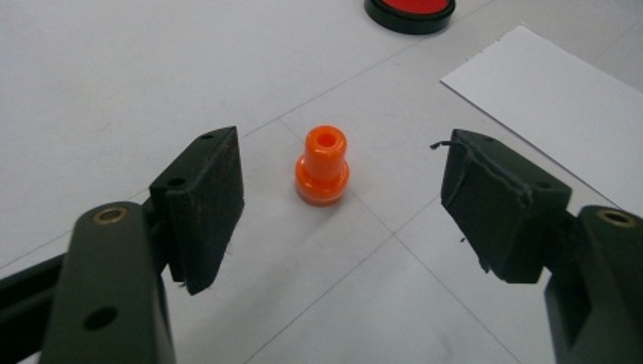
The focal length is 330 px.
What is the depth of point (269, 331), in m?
0.124
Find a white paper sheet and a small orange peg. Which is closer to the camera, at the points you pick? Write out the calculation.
White paper sheet: at (561, 106), depth: about 20.8 cm
Small orange peg: at (322, 166), depth: about 13.8 cm
Compare the depths: 13.8 < 20.8
Closer: small orange peg
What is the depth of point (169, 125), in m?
0.173
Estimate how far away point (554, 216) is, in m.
0.072
